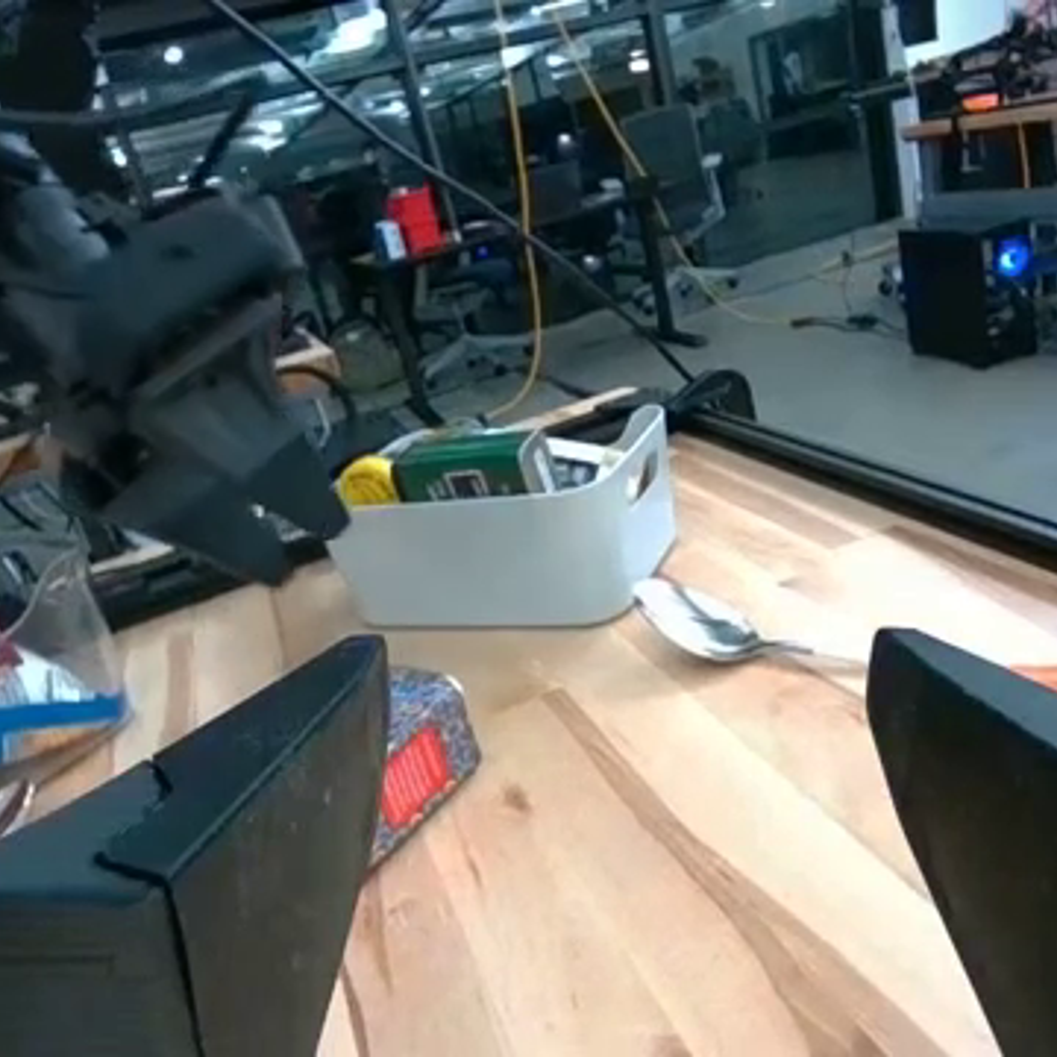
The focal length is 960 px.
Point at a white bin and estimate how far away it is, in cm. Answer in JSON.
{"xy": [521, 559], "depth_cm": 51.7}
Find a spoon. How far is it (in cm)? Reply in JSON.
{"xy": [697, 620], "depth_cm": 47.2}
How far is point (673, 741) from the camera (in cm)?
41.4
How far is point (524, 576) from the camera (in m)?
0.522
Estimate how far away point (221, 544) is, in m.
0.391
